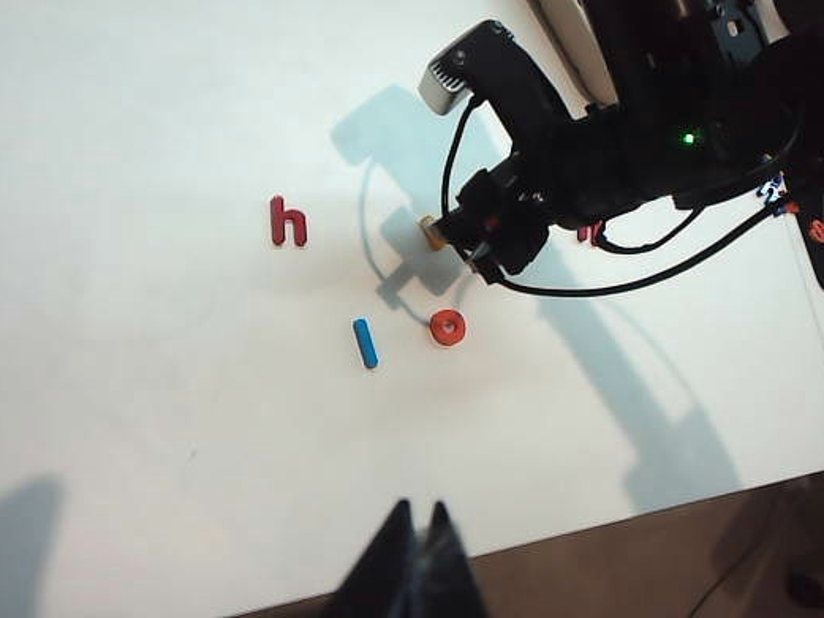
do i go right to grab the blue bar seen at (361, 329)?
No.
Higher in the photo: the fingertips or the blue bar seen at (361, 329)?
The blue bar seen at (361, 329).
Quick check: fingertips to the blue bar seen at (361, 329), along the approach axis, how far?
Approximately 30.4 cm.
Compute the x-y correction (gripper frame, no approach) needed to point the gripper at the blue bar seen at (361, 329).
Left: 7.5 cm; down: 19.0 cm.
